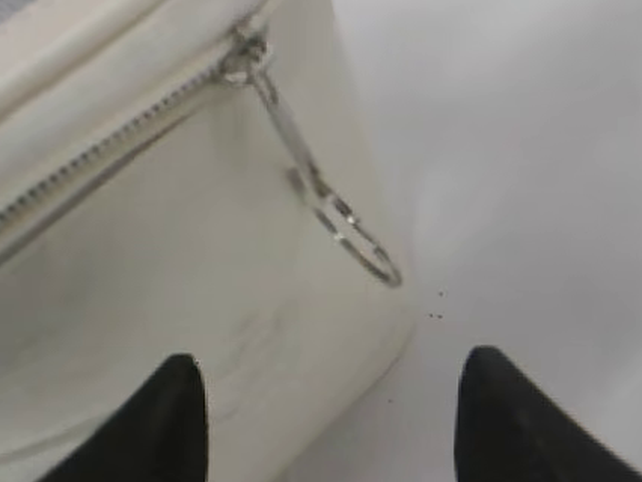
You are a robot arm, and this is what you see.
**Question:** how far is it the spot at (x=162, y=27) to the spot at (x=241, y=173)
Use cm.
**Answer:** Around 4.7 centimetres, point to point.

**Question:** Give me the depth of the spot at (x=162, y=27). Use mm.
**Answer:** I'd estimate 110 millimetres.

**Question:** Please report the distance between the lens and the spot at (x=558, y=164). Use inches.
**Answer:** Somewhere near 10.8 inches.

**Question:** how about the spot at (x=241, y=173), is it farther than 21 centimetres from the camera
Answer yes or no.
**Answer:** No

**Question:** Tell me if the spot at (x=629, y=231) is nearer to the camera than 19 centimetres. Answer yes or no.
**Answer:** No

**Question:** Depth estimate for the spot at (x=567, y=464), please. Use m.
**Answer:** Depth: 0.083 metres.

